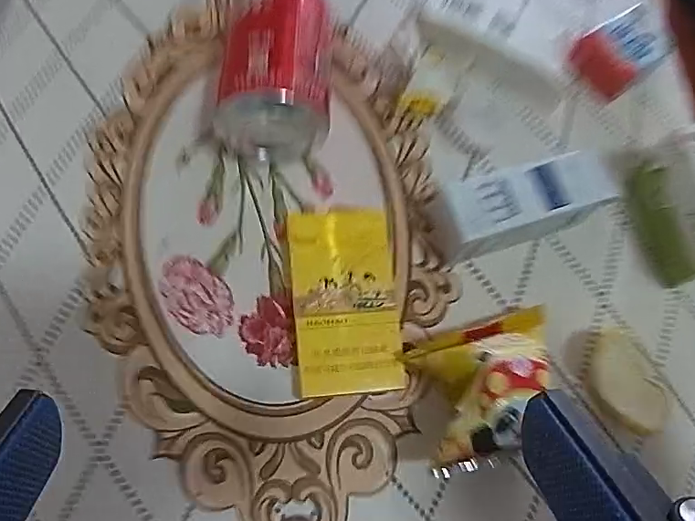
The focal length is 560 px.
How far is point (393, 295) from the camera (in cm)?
28.7
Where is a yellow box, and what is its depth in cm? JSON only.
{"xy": [343, 299], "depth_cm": 28.5}
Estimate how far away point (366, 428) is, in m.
0.273
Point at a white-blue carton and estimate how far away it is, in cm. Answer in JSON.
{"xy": [525, 203], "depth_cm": 28.7}
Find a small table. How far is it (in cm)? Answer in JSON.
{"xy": [65, 121], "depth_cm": 33.2}
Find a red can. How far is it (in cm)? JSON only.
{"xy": [275, 57], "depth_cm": 27.9}
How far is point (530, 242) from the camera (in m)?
0.315
